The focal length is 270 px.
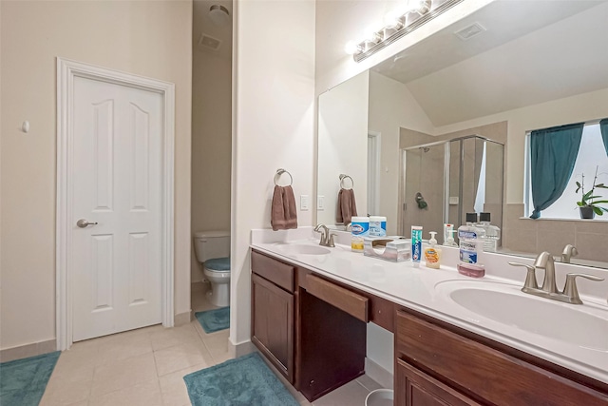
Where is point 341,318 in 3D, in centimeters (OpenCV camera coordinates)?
(22, 68, 158)

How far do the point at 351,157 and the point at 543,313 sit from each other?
133 centimetres

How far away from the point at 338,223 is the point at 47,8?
2479mm

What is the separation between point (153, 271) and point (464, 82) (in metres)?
2.56

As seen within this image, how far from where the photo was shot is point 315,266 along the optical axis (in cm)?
130

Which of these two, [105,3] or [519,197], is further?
[105,3]

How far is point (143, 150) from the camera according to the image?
2.23 m

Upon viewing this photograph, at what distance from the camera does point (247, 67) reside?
1.86 meters

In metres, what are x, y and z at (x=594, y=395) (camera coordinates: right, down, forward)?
(0.54, 0.36, 0.50)

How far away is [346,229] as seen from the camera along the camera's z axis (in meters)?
1.94

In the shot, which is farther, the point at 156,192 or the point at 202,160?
the point at 202,160

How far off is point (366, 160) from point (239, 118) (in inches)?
35.5

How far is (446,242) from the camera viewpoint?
4.33 feet

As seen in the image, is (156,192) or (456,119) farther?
(156,192)

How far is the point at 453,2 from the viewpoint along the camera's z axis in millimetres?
1276

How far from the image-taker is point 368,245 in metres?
1.56

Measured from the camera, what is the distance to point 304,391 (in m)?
1.44

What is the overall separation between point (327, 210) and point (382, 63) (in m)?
1.05

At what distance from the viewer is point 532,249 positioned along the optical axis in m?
1.05

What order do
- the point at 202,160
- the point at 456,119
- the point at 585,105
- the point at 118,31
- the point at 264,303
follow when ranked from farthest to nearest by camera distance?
the point at 202,160 > the point at 118,31 > the point at 264,303 > the point at 456,119 > the point at 585,105

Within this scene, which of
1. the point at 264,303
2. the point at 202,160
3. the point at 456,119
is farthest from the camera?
the point at 202,160

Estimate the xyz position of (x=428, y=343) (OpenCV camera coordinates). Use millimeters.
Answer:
(360, 405, 774)

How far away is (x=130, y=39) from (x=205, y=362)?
2.47 m
